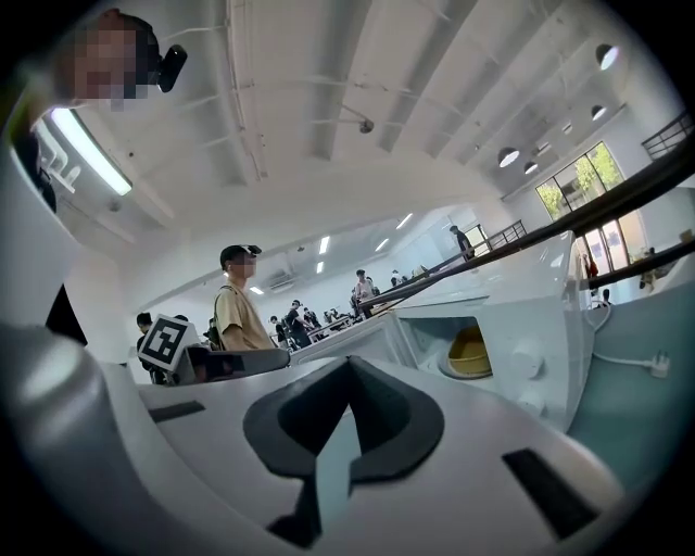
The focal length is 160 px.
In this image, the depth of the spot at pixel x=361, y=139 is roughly 2.52 metres.
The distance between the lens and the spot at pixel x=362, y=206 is 2.58 metres.
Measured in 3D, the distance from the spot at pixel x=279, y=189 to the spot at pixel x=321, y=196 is 0.68 metres.
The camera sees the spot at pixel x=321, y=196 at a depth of 2.44 metres.
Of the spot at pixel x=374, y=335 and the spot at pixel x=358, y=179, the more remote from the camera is the spot at pixel x=358, y=179.
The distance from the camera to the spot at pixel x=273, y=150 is 1.97 metres.
